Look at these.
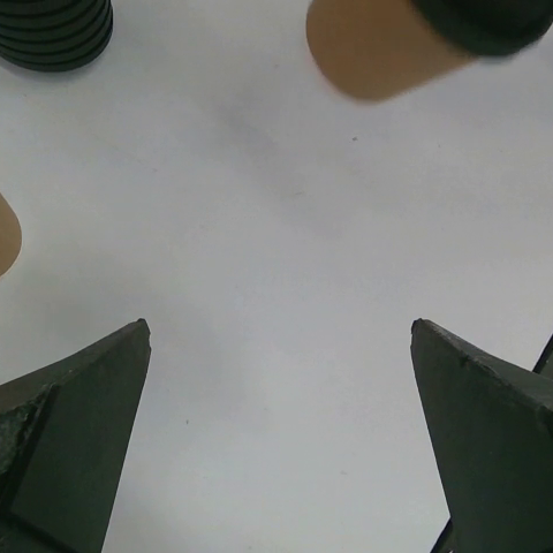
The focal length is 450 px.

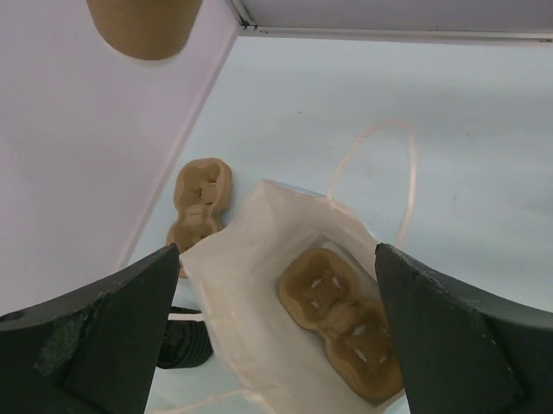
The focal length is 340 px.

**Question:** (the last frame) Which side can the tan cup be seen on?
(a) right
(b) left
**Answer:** (b)

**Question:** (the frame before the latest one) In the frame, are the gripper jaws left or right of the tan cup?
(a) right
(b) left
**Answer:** (b)

